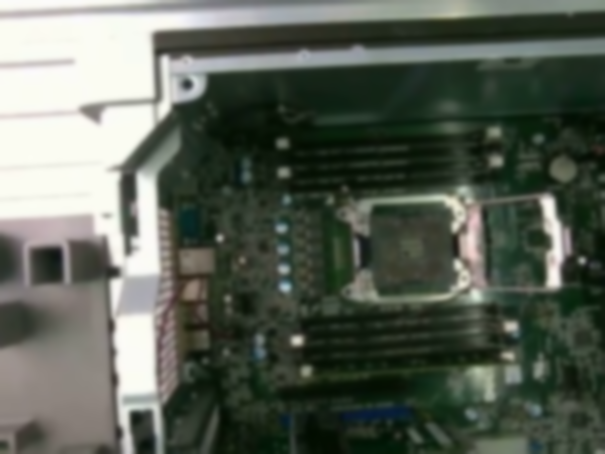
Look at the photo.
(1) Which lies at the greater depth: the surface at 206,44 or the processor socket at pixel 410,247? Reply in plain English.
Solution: Probably the processor socket at pixel 410,247.
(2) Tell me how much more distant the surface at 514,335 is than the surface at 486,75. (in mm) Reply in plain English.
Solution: Depth difference is 105 mm.
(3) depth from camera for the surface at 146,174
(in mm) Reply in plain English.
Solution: That's 223 mm.
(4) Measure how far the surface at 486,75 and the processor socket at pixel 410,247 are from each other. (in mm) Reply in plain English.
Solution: Looks like 142 mm.
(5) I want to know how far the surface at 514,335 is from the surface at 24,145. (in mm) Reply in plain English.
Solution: That's roughly 379 mm.
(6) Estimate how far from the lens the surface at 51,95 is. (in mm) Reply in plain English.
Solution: Somewhere near 373 mm.
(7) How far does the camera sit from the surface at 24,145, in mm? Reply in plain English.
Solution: The camera is 370 mm from the surface at 24,145.
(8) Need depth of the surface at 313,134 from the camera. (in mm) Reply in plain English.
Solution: I'd say 361 mm.
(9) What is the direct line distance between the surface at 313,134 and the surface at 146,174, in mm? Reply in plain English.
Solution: It's about 164 mm.
